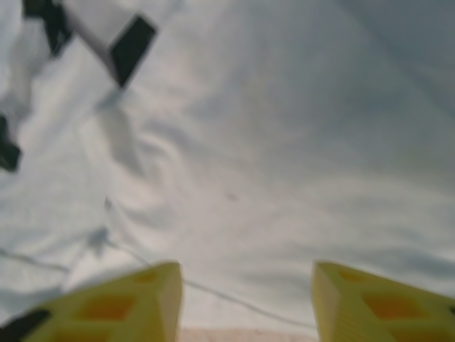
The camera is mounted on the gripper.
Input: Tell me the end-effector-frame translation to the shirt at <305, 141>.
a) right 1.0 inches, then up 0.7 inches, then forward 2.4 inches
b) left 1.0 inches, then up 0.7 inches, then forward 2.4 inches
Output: a
